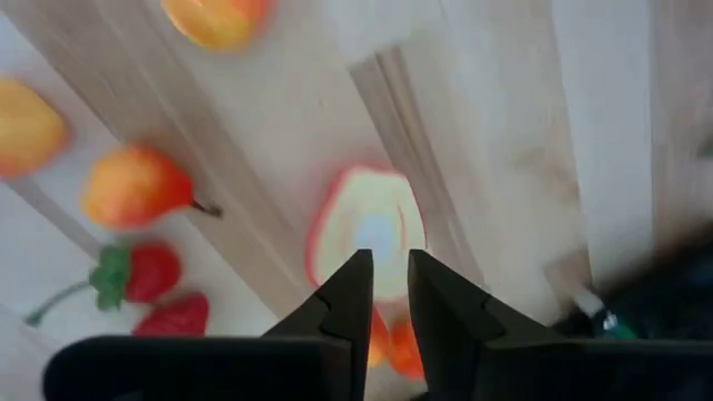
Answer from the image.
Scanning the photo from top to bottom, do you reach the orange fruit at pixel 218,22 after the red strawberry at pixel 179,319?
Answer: No
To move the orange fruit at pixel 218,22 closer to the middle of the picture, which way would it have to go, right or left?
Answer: Right
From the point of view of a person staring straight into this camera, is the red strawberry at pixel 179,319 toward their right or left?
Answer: Right
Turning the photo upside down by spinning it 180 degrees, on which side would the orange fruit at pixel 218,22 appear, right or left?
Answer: Right
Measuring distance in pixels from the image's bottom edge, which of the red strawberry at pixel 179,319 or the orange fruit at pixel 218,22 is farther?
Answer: The orange fruit
